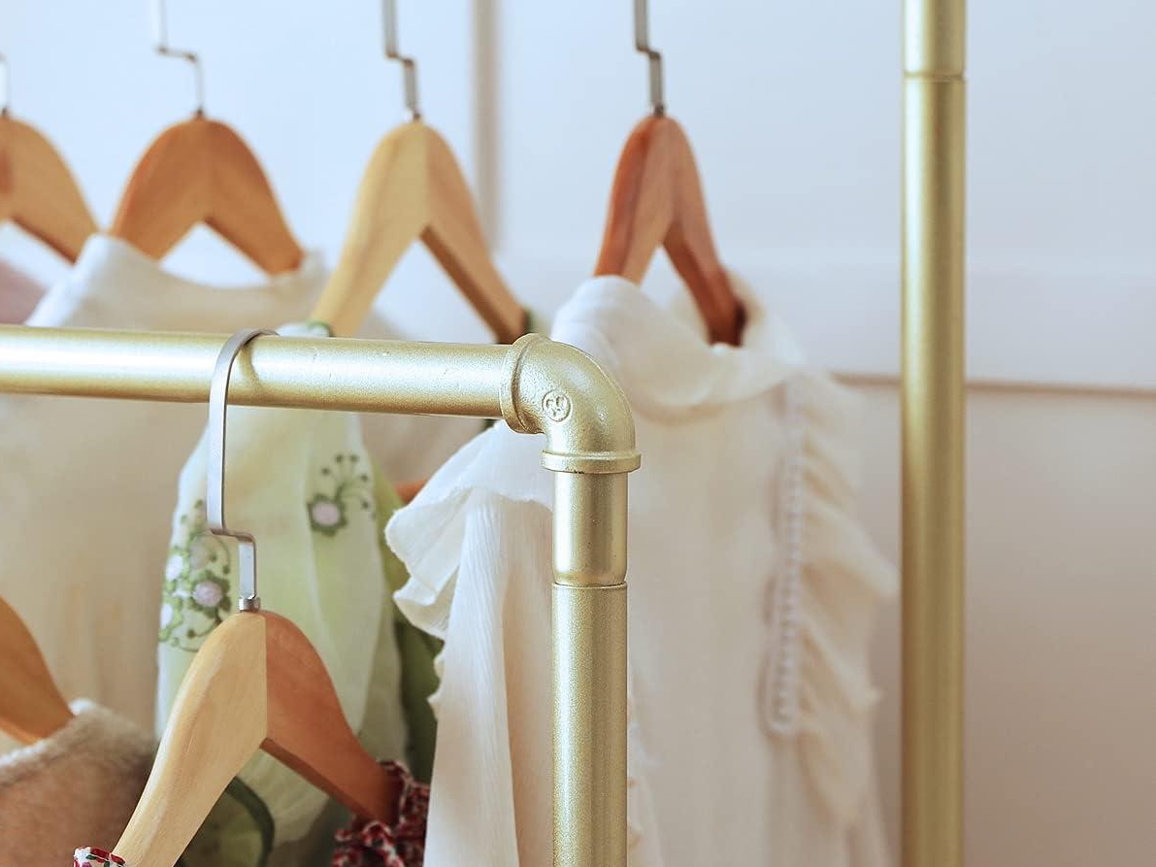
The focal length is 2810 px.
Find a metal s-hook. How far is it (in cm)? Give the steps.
Position in the image: (220, 467)
Edges: (226, 342), (244, 613)
Size in the image = √((244 − 226)² + (613 − 342)²) = 272 px
Actual size ≈ 9.2 cm
Depth = focal length × actual size ÷ size in the image = 2810 × 9.2 ÷ 272 = 95.0 cm
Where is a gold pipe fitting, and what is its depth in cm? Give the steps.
Position in the image: (568, 407)
Edges: (510, 348), (631, 471)
Size in the image = √((631 − 510)² + (471 − 348)²) = 173 px
Actual size ≈ 5.5 cm
Depth = focal length × actual size ÷ size in the image = 2810 × 5.5 ÷ 173 = 89.3 cm
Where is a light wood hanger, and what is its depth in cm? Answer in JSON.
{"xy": [249, 720], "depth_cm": 97.5}
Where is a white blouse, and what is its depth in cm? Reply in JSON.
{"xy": [66, 503], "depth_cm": 121.4}
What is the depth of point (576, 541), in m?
0.902
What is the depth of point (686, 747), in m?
1.166
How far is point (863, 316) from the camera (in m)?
1.481
